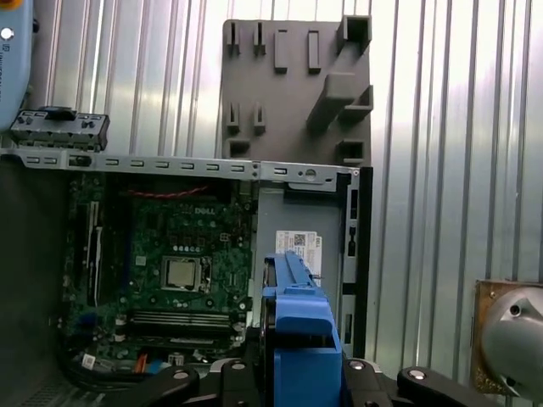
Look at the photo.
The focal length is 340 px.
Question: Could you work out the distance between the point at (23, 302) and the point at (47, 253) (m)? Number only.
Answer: 0.063

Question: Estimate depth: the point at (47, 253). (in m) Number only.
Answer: 0.397

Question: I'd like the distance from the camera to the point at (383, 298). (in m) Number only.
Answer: 0.471

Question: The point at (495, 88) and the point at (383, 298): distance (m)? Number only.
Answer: 0.349

